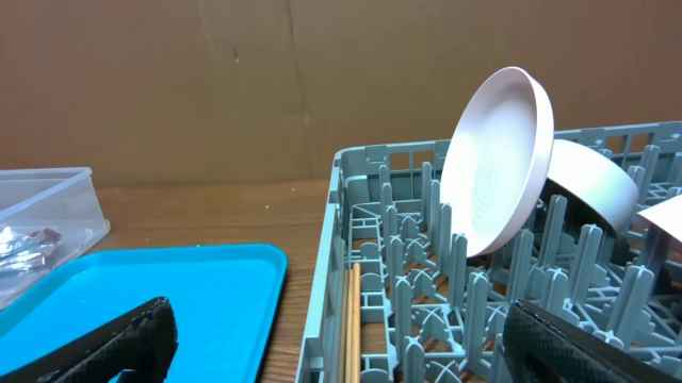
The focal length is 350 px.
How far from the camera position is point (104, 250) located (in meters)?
0.495

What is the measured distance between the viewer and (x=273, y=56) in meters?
0.565

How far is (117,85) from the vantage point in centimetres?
61.9

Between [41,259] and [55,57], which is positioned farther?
[55,57]

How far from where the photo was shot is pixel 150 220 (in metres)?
0.565

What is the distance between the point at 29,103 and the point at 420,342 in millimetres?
813

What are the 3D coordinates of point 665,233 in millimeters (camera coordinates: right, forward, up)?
(241, 252, -32)

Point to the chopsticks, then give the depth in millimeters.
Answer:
(350,318), 291 millimeters

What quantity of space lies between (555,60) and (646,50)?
0.123 meters

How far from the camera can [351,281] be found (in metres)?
0.338

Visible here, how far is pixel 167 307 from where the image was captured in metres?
0.092

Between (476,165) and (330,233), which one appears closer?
(330,233)

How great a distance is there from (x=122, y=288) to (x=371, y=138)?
1.394 ft

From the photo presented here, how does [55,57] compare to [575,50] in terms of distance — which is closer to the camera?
[575,50]

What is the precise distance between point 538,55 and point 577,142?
155 millimetres

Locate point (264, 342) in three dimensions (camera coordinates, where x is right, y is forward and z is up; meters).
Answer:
(-0.065, 0.305, -0.135)

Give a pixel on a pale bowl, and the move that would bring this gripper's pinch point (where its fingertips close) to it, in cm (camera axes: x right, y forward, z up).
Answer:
[591, 182], offset (22.7, 21.1, 4.2)

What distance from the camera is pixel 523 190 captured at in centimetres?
24.8

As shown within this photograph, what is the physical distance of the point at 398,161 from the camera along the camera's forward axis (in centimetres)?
49.7
